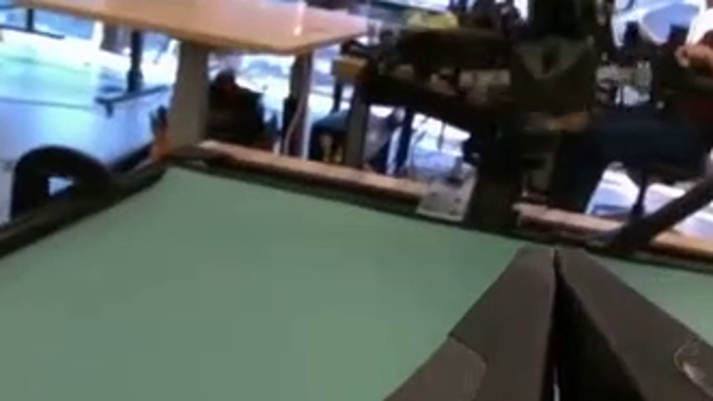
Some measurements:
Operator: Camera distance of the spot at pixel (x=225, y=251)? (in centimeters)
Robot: It's roughly 68.5 centimeters from the lens.
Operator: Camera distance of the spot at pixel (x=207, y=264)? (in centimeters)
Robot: It's roughly 65.6 centimeters from the lens.
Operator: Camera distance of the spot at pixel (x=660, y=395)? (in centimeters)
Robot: It's roughly 5.9 centimeters from the lens.
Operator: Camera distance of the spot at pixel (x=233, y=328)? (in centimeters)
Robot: It's roughly 55.6 centimeters from the lens.
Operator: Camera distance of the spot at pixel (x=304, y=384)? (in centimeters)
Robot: It's roughly 49.7 centimeters from the lens.
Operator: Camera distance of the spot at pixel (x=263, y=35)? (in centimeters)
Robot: It's roughly 219.6 centimeters from the lens.
